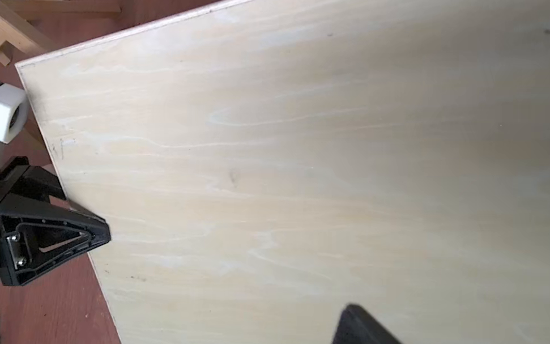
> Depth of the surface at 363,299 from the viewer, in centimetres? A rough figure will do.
25 cm.
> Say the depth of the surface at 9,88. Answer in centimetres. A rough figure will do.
22 cm.
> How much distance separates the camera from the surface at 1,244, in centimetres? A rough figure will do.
25 cm.
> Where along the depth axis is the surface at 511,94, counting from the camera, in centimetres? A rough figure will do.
18 cm.
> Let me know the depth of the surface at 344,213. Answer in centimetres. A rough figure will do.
23 cm.
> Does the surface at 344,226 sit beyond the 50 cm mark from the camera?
No.
